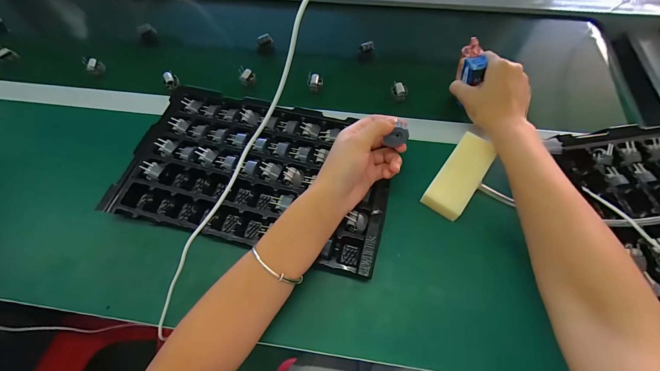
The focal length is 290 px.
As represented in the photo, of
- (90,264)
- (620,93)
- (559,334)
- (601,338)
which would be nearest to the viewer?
(601,338)

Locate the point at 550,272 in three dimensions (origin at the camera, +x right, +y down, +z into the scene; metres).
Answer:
(0.212, 0.083, 0.281)

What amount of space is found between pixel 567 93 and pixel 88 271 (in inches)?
36.04

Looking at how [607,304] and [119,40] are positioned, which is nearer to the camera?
[607,304]

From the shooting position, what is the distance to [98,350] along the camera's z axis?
0.626 metres

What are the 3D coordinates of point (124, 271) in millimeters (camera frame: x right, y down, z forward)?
(-257, 108, 367)

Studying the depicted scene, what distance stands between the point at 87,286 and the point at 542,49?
102.0 centimetres

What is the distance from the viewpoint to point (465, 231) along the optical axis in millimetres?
375

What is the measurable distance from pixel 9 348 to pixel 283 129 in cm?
58.4

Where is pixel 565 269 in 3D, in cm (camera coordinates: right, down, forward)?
(21.7, 7.7, 27.0)

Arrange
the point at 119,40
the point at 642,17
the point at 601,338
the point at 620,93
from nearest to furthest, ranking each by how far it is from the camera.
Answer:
the point at 601,338 < the point at 620,93 < the point at 642,17 < the point at 119,40

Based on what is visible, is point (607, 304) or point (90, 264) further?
point (90, 264)

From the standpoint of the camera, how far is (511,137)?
0.359 m

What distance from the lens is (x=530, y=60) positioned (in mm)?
762

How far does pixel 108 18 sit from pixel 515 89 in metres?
1.884

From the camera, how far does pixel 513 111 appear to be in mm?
379

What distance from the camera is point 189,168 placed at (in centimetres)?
39.9

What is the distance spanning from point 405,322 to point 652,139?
420 mm

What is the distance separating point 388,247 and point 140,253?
1.039ft

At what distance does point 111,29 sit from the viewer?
1518 millimetres

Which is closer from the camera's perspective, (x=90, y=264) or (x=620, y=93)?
(x=90, y=264)

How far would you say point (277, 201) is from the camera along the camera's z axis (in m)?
0.384

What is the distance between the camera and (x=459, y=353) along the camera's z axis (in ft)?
0.989
